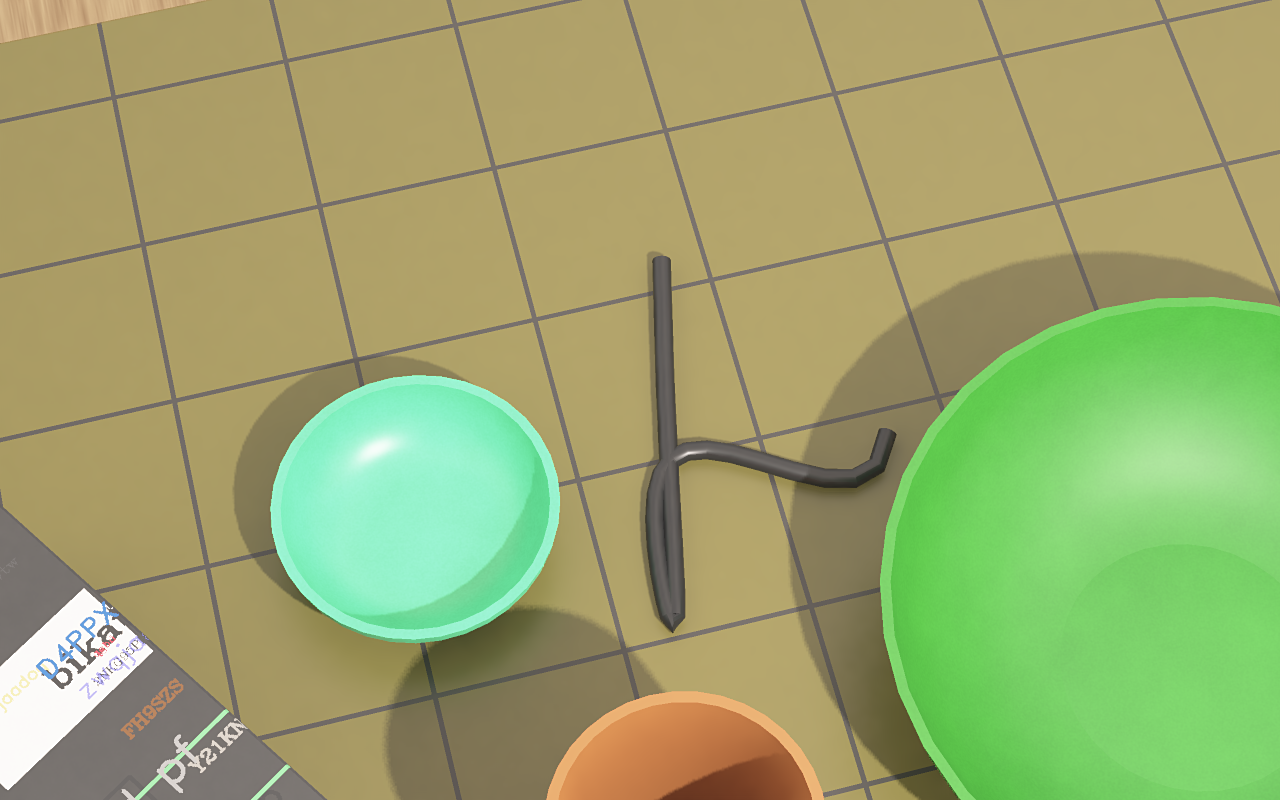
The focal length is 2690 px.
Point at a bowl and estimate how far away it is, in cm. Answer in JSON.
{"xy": [415, 508], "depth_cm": 82.3}
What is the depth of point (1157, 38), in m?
0.904
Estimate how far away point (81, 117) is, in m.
0.891
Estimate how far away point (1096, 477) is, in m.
0.819
